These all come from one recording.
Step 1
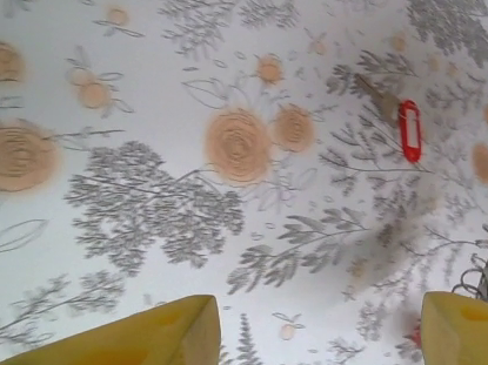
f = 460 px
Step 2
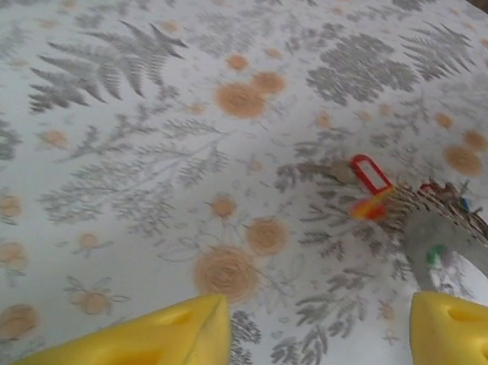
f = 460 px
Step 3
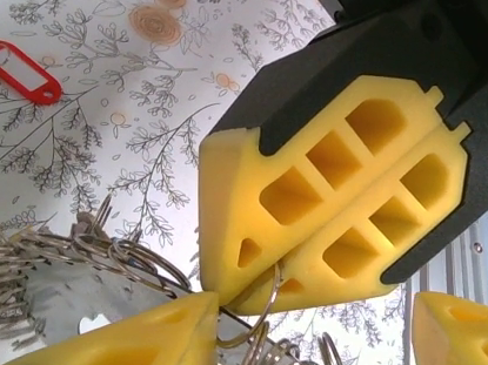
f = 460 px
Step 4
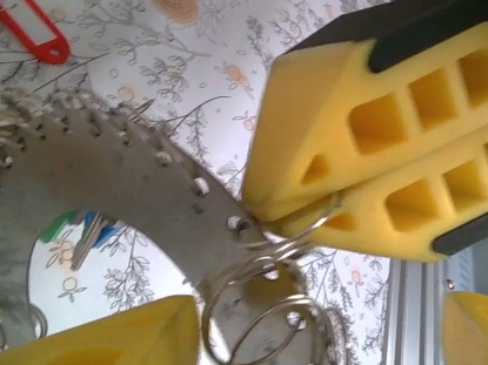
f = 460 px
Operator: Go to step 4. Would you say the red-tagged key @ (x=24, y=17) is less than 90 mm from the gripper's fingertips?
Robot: no
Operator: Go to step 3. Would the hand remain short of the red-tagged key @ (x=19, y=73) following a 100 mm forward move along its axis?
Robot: yes
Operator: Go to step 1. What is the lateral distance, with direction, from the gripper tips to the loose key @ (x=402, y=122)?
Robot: right: 67 mm
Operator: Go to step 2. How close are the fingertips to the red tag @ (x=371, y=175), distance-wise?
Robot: 305 mm
